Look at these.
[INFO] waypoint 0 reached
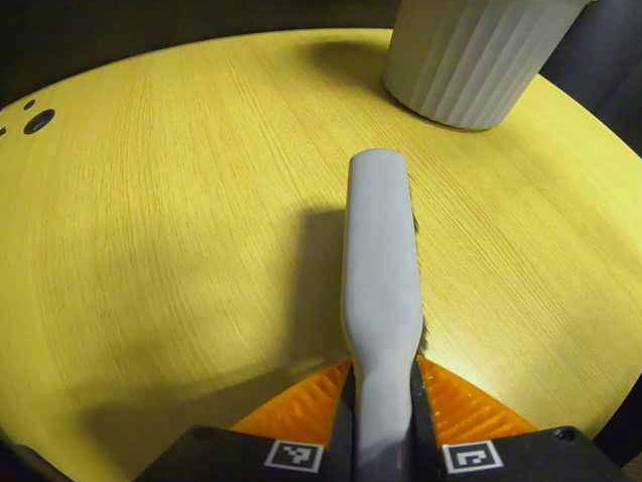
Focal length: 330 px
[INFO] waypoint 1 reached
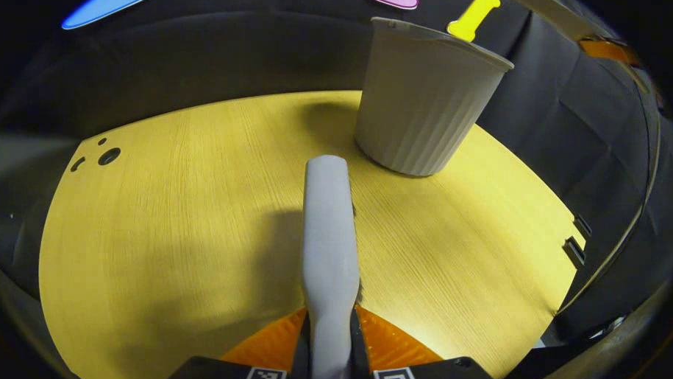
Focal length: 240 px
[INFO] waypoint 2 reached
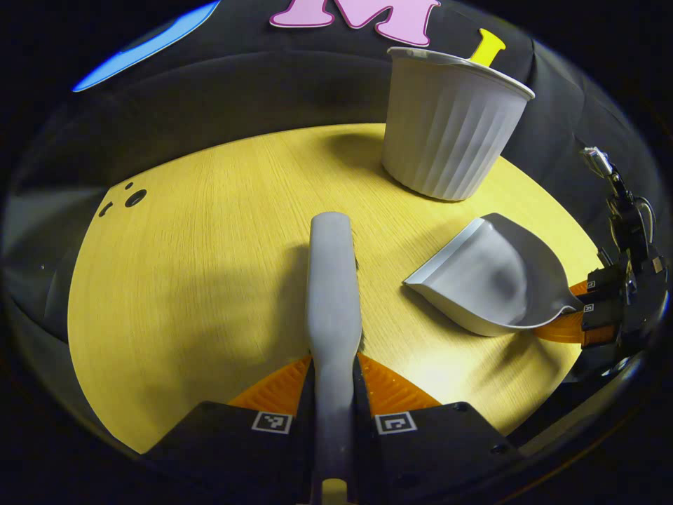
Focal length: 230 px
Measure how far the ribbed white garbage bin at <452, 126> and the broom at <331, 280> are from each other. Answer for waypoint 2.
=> Approx. 242 mm
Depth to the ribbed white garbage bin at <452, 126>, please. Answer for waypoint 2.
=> Approx. 199 mm
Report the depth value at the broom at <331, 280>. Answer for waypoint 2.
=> Approx. 142 mm
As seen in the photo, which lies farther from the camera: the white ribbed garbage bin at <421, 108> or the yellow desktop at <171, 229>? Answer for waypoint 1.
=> The white ribbed garbage bin
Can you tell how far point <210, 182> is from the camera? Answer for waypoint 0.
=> Approx. 260 mm
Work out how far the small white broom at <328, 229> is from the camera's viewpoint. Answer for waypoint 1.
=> Approx. 140 mm
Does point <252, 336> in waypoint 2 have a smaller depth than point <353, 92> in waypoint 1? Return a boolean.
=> True
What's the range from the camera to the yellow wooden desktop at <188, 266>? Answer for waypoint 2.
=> Approx. 215 mm
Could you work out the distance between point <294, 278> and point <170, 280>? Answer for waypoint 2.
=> Approx. 148 mm
